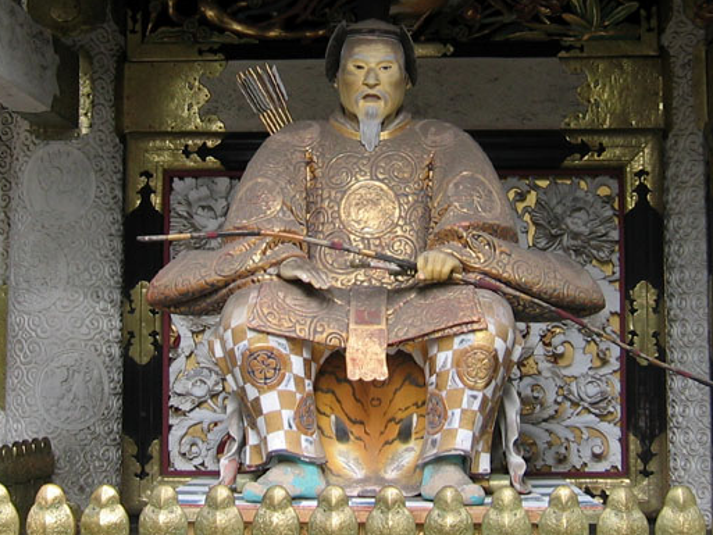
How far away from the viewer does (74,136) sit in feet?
21.9

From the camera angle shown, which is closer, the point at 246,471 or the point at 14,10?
the point at 246,471

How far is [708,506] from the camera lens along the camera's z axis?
21.1ft

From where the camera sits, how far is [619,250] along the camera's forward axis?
6.61m

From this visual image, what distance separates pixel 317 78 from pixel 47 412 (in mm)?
2095

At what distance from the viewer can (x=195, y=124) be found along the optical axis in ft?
21.9

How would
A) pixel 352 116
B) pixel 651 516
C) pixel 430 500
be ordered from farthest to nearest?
pixel 651 516 > pixel 352 116 > pixel 430 500

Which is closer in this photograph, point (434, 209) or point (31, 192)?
point (434, 209)

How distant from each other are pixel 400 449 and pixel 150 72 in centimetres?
272

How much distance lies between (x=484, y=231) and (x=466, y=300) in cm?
41

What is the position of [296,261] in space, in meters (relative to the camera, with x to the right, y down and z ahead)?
(-0.21, -0.02, 4.82)

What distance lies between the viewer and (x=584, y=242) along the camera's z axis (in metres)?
6.59

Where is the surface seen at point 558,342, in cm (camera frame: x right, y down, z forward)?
(98, 36, 656)

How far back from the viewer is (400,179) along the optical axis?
208 inches

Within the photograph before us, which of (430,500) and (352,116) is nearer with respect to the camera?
(430,500)

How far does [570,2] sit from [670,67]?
588 millimetres

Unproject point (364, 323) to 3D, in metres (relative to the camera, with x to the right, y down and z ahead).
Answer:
(0.03, 0.19, 4.66)

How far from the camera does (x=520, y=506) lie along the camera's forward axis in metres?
3.69

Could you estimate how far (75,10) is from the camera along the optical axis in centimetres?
659

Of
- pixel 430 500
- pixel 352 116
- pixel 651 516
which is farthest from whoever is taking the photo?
pixel 651 516

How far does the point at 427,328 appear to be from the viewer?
465cm

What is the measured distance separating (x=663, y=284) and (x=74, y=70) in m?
3.08

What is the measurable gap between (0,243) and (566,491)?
3924mm
